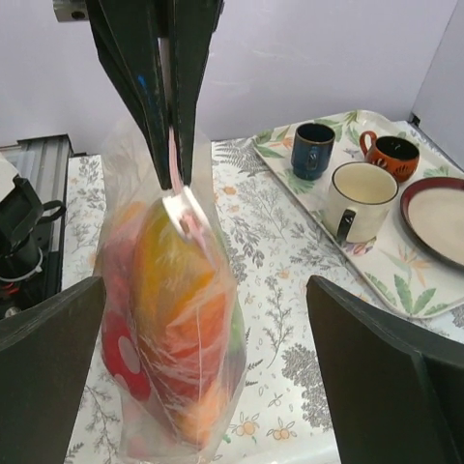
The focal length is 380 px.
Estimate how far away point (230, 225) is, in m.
0.59
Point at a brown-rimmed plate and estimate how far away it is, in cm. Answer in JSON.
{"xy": [462, 221], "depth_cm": 58.0}
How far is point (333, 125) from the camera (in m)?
0.78
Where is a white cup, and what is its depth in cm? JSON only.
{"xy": [363, 190], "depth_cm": 54.0}
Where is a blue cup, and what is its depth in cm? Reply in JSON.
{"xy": [314, 140], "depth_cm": 64.0}
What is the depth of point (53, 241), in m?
0.56
